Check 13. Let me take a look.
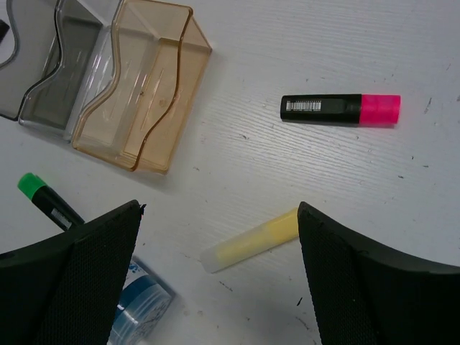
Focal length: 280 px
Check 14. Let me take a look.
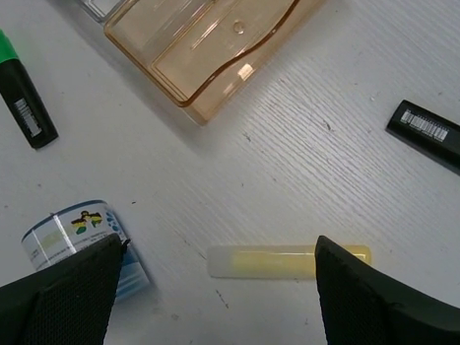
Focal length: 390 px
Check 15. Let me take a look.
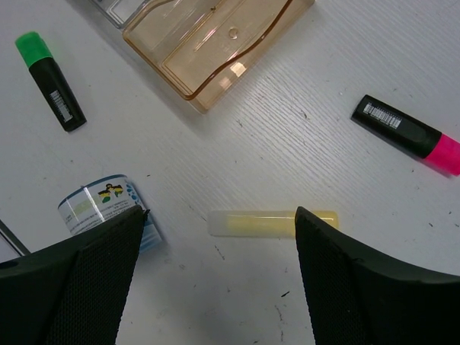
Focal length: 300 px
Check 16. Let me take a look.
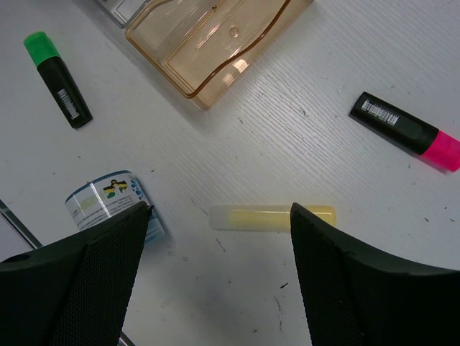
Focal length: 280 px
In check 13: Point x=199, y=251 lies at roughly 296 mm from the camera.
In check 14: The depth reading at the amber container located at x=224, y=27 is 316 mm.
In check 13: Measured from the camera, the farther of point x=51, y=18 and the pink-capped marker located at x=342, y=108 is point x=51, y=18.
